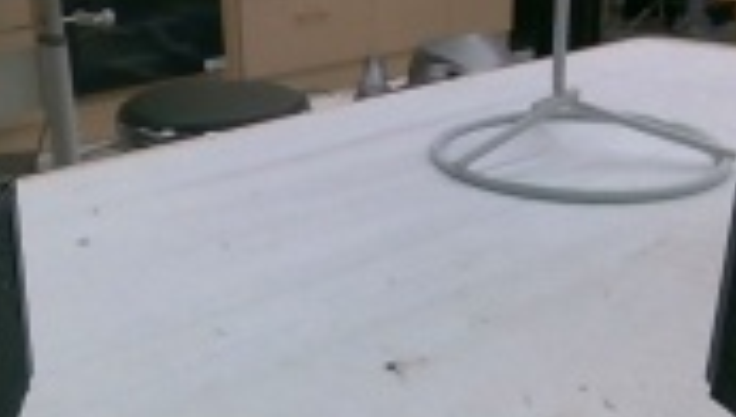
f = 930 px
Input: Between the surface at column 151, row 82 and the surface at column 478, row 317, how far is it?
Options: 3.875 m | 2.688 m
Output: 2.688 m
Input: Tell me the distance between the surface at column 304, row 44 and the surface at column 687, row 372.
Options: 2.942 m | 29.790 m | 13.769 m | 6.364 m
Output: 2.942 m
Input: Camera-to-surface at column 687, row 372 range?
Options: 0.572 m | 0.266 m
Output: 0.266 m
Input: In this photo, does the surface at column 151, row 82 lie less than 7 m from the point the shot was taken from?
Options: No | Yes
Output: Yes
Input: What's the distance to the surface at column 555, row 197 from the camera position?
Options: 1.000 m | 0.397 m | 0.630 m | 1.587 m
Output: 0.397 m
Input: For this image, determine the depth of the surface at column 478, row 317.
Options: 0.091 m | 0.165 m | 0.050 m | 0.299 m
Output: 0.299 m
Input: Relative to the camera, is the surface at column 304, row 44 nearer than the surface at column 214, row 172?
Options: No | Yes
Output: No
